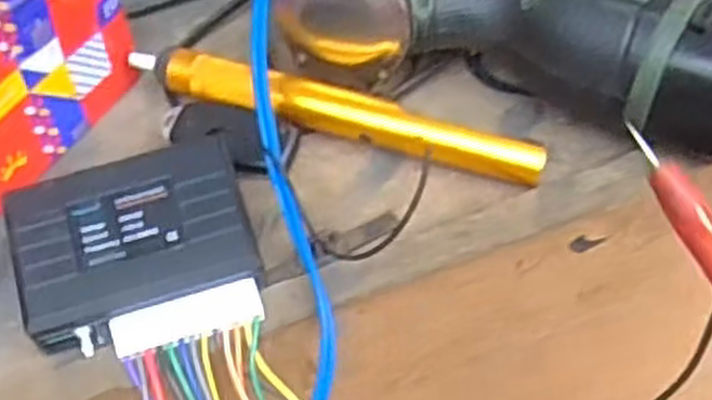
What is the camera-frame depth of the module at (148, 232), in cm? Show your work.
Edges: (14, 281), (248, 214)
True size across the view ≈ 8.9 cm
Apparent size = sqrt((248 - 14)^2 + (281 - 214)^2) = 243 px
Focal length ≈ 850 px
Distance from the camera = focal length * true size / apparent size = 850 * 8.9 / 243 = 31.1 cm
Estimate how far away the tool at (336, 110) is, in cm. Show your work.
Edges: (128, 58), (544, 165)
True size across the view ≈ 18.0 cm
Apparent size = sqrt((544 - 128)^2 + (165 - 58)^2) = 430 px
Distance from the camera = focal length * true size / apparent size = 850 * 18.0 / 430 = 35.6 cm
